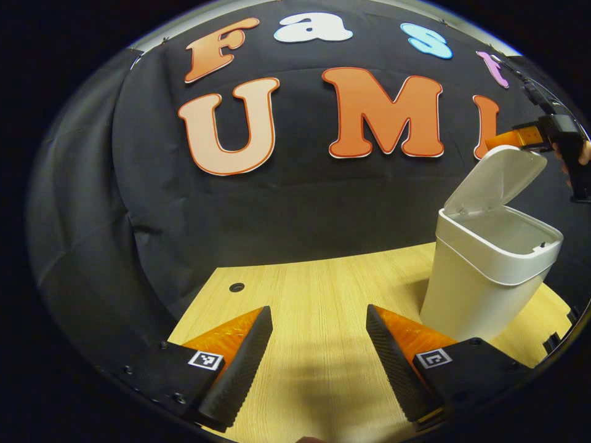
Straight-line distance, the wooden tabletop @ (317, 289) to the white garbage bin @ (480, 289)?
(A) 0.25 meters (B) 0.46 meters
(B) 0.46 meters
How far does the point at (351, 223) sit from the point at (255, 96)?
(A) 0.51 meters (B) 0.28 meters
(A) 0.51 meters
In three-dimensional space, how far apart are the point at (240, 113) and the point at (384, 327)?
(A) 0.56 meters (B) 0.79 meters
(A) 0.56 meters
